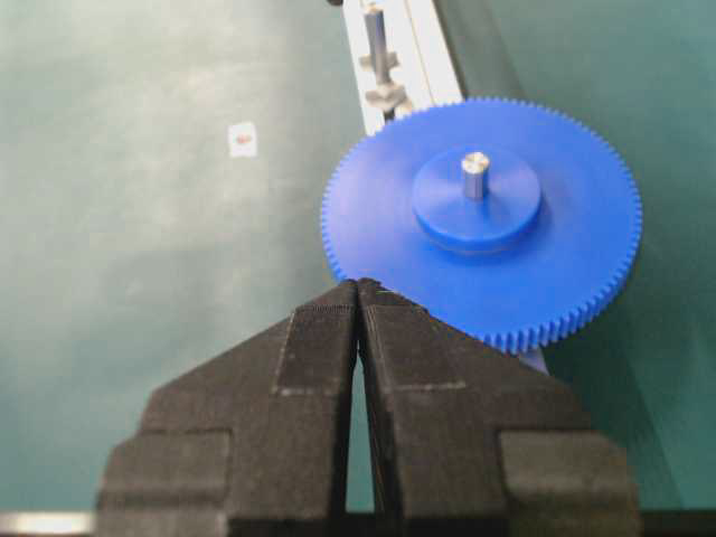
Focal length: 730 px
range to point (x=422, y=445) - 3 inches
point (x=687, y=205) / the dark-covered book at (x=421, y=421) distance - no dark-covered book visible
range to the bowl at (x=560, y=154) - not in frame
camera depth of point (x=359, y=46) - 18 inches
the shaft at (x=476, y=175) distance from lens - 12 inches
